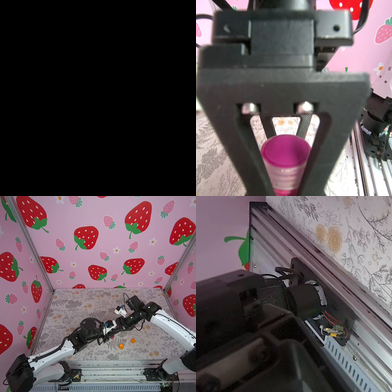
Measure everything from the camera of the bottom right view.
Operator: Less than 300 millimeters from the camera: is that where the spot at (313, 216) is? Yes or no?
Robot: no
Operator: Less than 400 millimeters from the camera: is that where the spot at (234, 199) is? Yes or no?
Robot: no
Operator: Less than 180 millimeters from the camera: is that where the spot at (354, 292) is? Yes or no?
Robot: no
